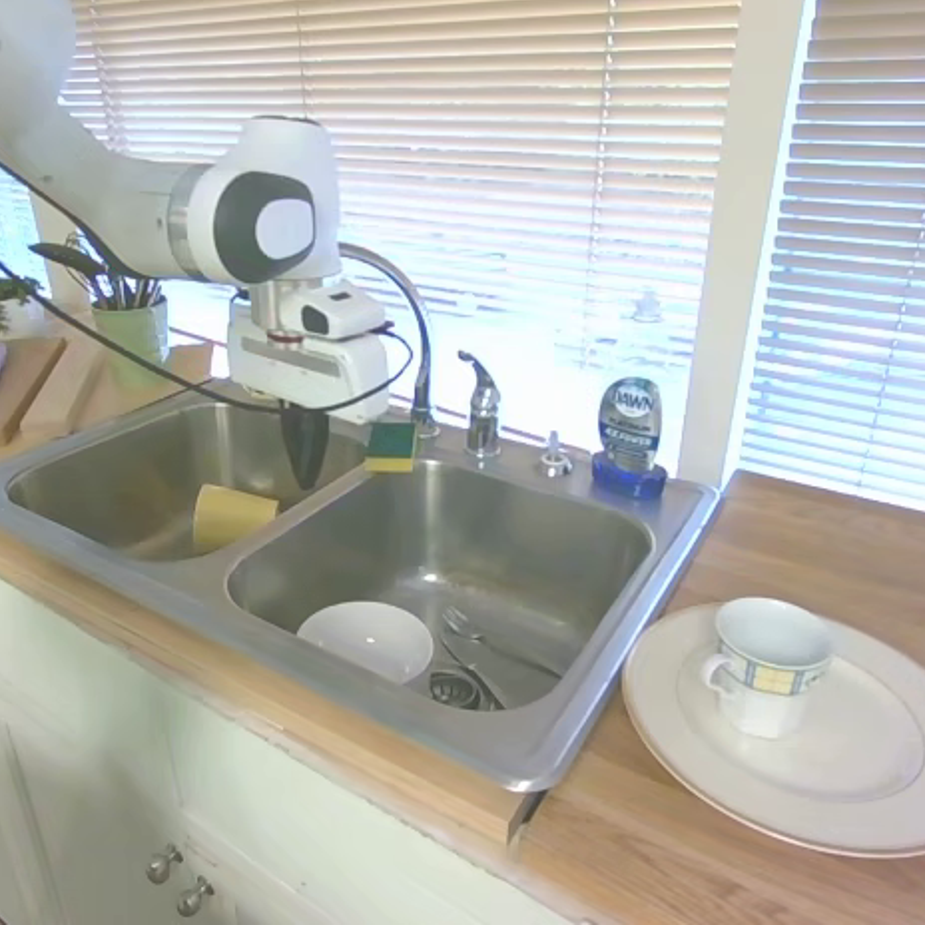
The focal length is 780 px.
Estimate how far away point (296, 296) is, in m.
0.676
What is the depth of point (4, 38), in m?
0.398
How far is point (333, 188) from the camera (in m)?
0.674
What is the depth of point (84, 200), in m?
0.600
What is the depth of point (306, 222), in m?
0.630
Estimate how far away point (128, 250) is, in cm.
62.6
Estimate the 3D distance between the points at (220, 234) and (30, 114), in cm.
15.3
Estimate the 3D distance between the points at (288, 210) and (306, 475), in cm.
27.3
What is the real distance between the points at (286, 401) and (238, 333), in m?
0.084
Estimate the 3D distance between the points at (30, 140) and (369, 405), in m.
0.324
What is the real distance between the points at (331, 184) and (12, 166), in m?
0.248
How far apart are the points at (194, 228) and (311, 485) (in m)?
0.300
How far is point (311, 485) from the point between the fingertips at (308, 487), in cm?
1.1
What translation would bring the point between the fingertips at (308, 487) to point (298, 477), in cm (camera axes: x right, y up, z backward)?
-0.9, 1.1, 1.1
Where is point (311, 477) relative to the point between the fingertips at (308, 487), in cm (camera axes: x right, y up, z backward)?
0.6, 1.1, 1.4
